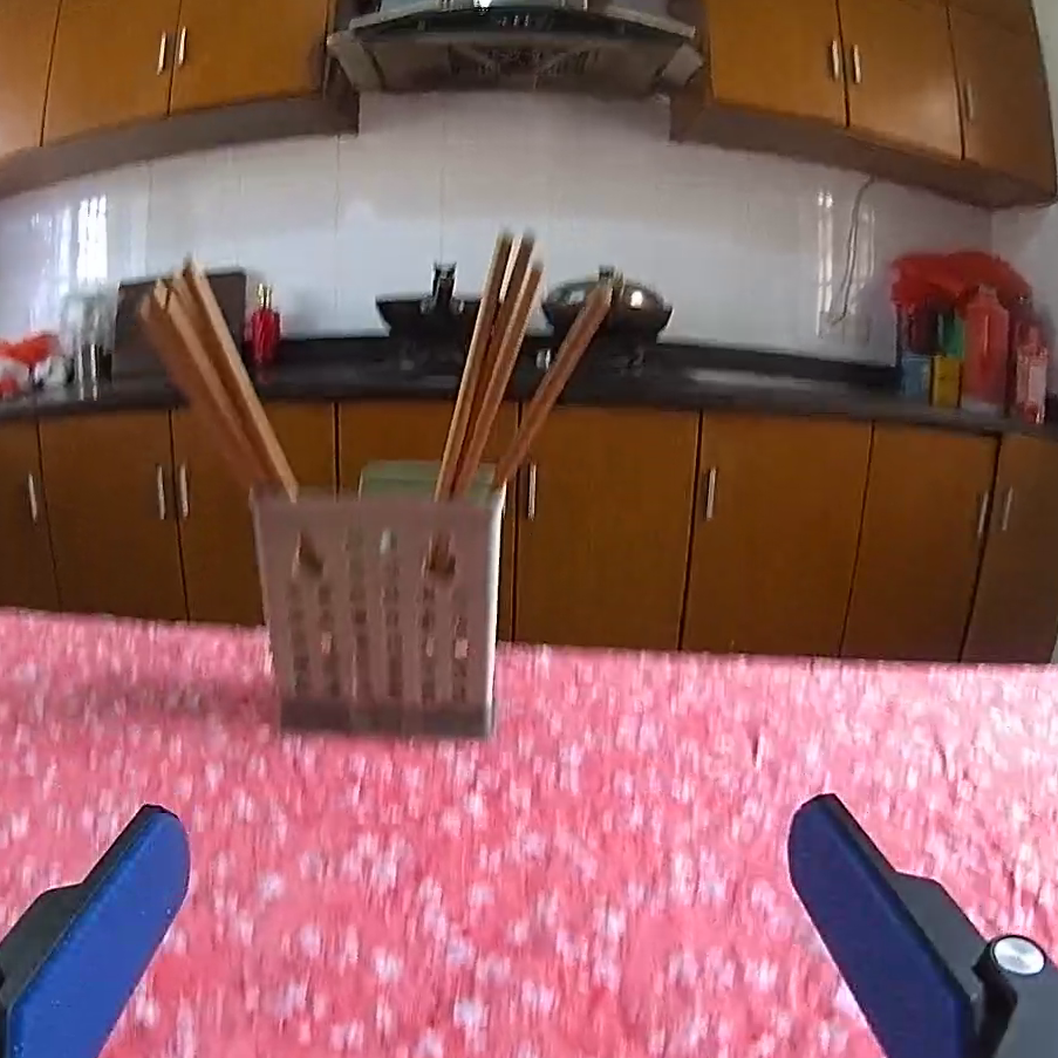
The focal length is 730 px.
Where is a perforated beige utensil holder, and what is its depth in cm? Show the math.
Location: (377, 586)
Edge pixels: (266, 616), (496, 613)
Apparent size = sqrt((496 - 266)^2 + (616 - 613)^2) = 230 px
Real size ≈ 12.7 cm
Depth = focal length * real size / apparent size = 730 * 12.7 / 230 = 40.3 cm
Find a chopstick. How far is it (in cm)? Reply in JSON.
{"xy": [502, 253], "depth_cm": 29.2}
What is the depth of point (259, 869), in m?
0.298
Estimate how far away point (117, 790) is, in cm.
34.3
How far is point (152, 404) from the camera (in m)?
1.424
